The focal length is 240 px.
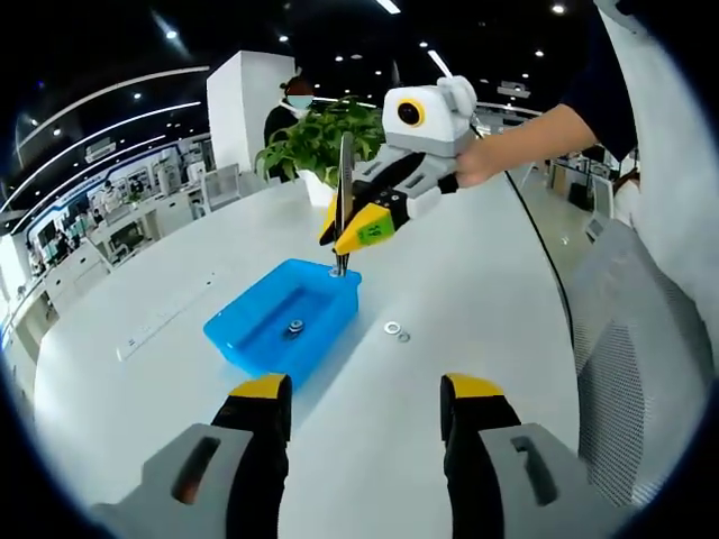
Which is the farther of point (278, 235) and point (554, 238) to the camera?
point (554, 238)

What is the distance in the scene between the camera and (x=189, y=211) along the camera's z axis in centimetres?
191.4

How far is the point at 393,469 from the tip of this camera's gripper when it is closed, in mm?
104

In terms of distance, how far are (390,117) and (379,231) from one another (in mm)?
114

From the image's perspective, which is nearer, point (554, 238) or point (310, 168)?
point (310, 168)

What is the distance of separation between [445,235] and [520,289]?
21.7cm

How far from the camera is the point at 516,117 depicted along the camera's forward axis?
4.02 m

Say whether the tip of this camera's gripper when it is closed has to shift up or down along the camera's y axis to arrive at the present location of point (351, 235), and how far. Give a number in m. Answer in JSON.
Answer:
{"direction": "up", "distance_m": 0.084}

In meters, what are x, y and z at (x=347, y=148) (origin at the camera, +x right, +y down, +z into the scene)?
(-0.012, -0.085, 0.149)

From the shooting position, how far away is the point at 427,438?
0.16 meters

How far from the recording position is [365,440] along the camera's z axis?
0.16 metres

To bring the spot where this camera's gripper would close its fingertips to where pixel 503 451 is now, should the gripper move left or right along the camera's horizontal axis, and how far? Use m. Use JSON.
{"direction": "right", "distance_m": 0.037}

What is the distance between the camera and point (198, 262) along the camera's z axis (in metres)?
0.47

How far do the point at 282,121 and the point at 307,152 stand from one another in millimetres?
968

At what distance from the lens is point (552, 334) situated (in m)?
0.23

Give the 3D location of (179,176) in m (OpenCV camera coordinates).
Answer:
(-2.491, -1.262, 2.279)

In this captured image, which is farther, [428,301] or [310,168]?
[310,168]

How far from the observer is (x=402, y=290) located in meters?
0.34

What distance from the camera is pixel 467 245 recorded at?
0.45 metres

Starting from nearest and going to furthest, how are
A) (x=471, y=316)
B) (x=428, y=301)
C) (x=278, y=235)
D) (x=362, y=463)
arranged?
1. (x=362, y=463)
2. (x=471, y=316)
3. (x=428, y=301)
4. (x=278, y=235)

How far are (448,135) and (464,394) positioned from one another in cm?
18.9

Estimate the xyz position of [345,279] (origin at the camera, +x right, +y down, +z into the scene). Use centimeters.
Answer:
(-2.4, 1.0, 29.5)

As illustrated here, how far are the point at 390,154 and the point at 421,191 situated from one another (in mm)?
72

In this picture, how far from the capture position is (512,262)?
15.13 inches

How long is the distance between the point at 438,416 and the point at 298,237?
46.6cm

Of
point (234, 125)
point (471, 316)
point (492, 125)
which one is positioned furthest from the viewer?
point (492, 125)

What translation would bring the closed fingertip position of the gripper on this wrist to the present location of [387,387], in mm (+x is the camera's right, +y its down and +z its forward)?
(18, 54, 93)
